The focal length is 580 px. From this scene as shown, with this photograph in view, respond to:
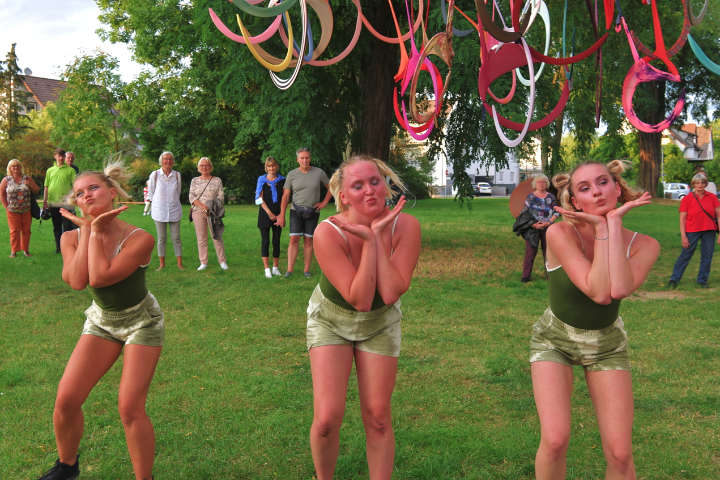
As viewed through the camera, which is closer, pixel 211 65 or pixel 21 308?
pixel 21 308

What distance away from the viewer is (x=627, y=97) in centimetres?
548

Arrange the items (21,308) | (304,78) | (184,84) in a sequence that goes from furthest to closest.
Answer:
(184,84), (304,78), (21,308)

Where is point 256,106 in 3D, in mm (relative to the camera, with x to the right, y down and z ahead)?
(-1986, -2574, 11134)

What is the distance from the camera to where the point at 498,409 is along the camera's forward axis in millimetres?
4538

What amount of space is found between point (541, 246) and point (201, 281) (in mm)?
5554

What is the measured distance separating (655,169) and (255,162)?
2471 cm

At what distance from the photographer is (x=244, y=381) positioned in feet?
16.8

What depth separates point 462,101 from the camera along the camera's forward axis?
11.1 meters

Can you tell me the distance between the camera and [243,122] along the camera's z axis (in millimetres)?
30191

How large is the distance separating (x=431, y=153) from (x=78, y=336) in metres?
8.42

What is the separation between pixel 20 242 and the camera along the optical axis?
41.3 ft

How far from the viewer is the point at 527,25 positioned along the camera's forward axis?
5.21 m

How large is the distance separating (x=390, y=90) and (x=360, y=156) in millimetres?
9836

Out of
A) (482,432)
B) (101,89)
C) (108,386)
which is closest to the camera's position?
(482,432)

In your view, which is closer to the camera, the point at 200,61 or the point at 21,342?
the point at 21,342

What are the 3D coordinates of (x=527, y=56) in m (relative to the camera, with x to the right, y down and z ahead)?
(1.47, -1.60, 5.07)

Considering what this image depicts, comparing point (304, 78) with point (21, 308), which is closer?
point (21, 308)

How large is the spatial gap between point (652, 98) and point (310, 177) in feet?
85.5

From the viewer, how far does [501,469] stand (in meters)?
3.60

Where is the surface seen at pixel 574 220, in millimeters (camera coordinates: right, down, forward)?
(1123, -101, 3024)

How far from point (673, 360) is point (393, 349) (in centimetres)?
407

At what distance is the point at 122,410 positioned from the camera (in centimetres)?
305
